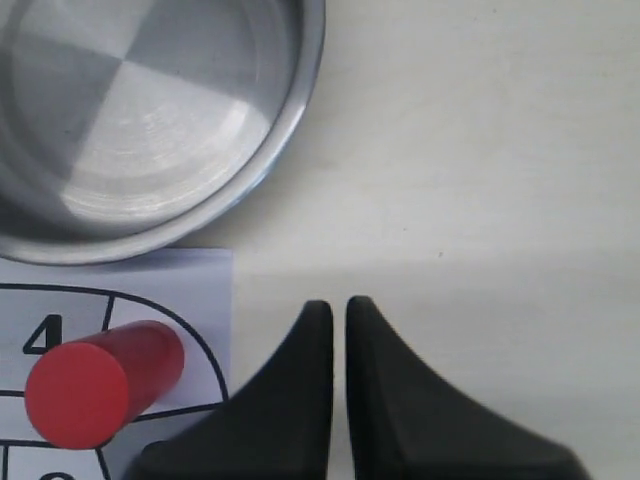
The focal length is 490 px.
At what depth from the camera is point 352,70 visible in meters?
0.217

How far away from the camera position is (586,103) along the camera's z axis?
21.2 cm

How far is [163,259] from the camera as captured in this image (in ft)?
0.697

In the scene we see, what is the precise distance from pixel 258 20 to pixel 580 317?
185mm

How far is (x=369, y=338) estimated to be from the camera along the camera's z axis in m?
0.093

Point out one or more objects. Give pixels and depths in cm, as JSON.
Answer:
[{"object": "steel pan", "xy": [289, 120], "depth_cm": 17.0}]

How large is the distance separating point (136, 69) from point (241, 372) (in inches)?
5.49

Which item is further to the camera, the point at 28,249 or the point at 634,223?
the point at 634,223

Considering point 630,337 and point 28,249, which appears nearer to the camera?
point 28,249

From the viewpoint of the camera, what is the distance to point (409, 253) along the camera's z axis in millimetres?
210

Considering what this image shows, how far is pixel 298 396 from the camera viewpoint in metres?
0.072

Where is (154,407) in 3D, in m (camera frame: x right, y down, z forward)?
(-0.069, 0.079, 0.209)

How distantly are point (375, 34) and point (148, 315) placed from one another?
0.513ft

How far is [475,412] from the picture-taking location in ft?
0.220

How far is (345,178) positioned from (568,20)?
11.8cm

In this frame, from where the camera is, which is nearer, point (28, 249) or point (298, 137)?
point (28, 249)

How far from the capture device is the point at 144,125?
217 millimetres

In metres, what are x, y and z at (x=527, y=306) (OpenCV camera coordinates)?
(0.087, 0.036, 0.206)
